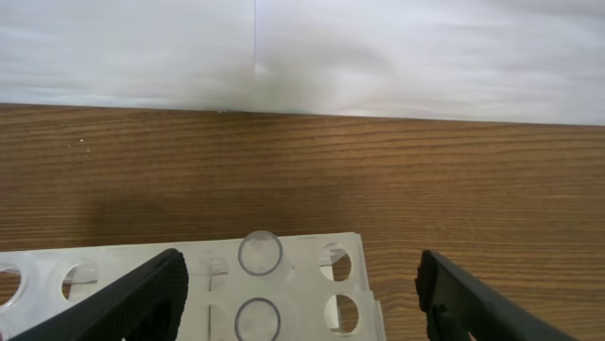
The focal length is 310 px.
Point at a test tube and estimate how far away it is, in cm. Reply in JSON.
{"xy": [259, 254], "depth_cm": 15.1}
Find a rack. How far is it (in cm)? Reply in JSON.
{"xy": [298, 289], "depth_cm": 14.8}
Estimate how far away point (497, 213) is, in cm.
28.5
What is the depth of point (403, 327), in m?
0.231
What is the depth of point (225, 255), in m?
0.149
